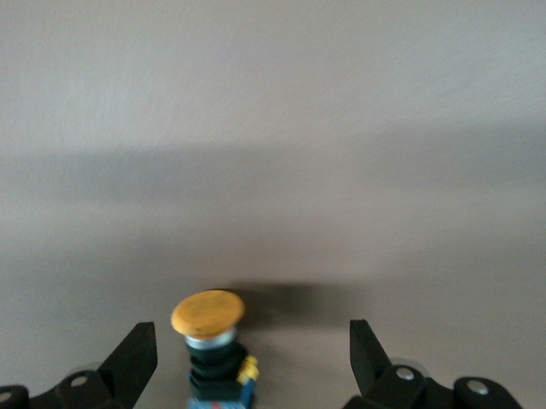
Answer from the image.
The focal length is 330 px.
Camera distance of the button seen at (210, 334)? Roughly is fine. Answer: Approx. 17 cm.
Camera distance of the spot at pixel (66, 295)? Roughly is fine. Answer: Approx. 22 cm.
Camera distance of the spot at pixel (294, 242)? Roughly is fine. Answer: Approx. 19 cm.
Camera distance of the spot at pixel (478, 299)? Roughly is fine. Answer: Approx. 18 cm.
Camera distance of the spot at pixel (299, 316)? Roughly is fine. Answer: Approx. 20 cm.
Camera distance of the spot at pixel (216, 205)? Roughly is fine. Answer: Approx. 19 cm.
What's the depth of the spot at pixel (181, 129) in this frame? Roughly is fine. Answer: Approx. 18 cm.
